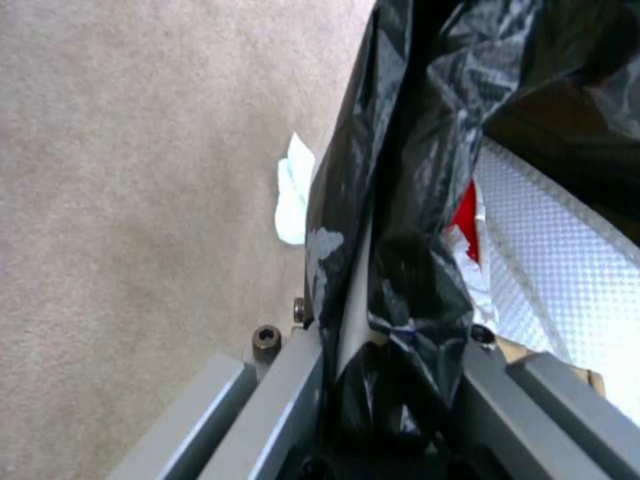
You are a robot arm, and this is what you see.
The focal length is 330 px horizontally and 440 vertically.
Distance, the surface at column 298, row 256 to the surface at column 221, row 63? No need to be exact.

about 23 centimeters

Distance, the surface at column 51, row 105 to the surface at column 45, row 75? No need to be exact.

about 2 centimeters

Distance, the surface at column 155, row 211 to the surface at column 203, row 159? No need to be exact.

about 8 centimeters

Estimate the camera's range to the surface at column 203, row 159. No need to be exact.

about 41 centimeters

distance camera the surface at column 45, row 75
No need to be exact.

about 30 centimeters

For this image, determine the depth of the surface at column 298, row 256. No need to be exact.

about 51 centimeters

